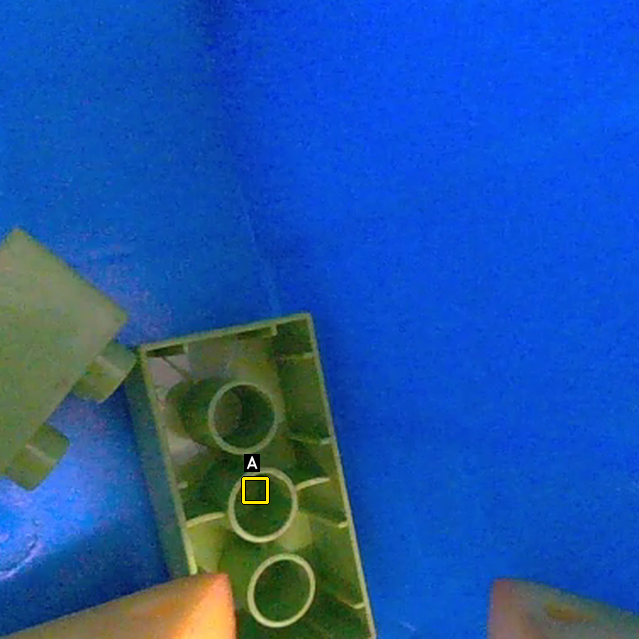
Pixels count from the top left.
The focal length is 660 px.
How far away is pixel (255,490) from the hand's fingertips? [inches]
Roughly 1.4 inches.
